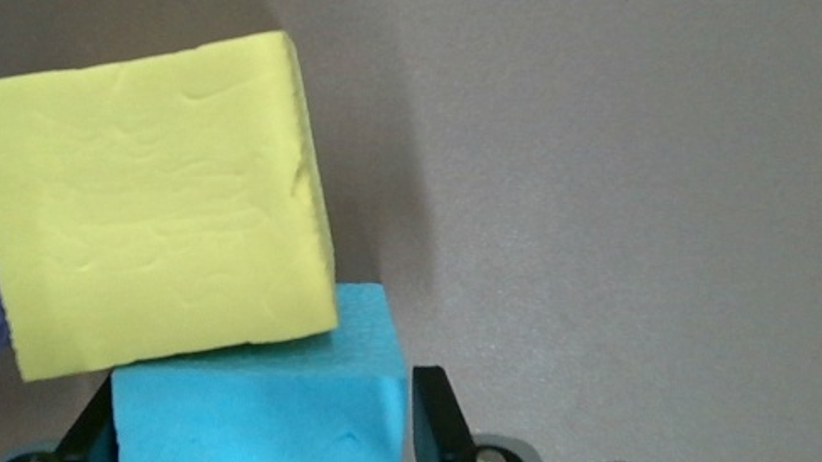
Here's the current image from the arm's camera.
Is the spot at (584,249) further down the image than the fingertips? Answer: No.
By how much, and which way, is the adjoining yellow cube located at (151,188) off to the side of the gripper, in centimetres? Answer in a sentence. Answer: Taken left-right from the claw, the adjoining yellow cube located at (151,188) is located 2.1 centimetres to the left.
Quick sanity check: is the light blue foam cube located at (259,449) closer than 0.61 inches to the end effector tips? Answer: No
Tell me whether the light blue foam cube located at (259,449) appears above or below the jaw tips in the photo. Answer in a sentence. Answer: The light blue foam cube located at (259,449) appears below the jaw tips in the photo.
